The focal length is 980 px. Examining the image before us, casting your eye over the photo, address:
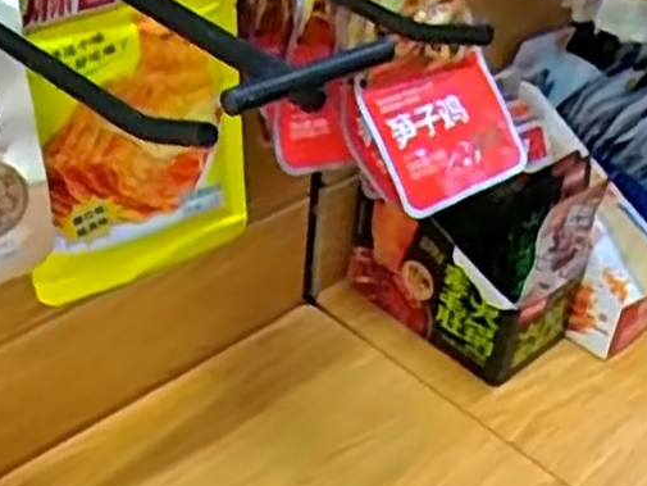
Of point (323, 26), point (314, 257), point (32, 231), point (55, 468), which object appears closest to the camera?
point (32, 231)

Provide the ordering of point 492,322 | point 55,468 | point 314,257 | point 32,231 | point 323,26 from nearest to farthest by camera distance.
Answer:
1. point 32,231
2. point 323,26
3. point 55,468
4. point 492,322
5. point 314,257

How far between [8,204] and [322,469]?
277mm

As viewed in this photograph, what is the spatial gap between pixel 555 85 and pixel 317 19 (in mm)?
455

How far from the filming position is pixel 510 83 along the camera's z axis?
0.735 meters

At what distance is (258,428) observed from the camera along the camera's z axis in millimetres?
598

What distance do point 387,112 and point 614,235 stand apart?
13.10 inches

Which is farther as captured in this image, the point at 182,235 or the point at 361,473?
the point at 361,473

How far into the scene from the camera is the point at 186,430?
586 mm

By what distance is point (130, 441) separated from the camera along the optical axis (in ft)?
1.883

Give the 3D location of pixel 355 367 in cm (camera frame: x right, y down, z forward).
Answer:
(2.1, 8.3, 65.5)

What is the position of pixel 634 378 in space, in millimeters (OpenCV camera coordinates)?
(210, 92, 658)

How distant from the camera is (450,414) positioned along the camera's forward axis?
625 mm

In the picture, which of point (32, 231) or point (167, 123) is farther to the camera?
point (167, 123)

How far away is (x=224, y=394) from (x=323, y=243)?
0.134 metres

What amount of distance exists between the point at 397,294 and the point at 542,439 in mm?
141

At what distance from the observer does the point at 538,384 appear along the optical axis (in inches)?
25.64

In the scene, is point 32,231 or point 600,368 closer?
point 32,231

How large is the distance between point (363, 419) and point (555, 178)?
192mm

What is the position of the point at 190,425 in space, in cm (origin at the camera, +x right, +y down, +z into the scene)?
(-7.9, 10.9, 58.9)

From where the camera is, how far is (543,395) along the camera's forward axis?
644mm

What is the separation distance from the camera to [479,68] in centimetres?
46.7

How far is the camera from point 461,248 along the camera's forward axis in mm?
622
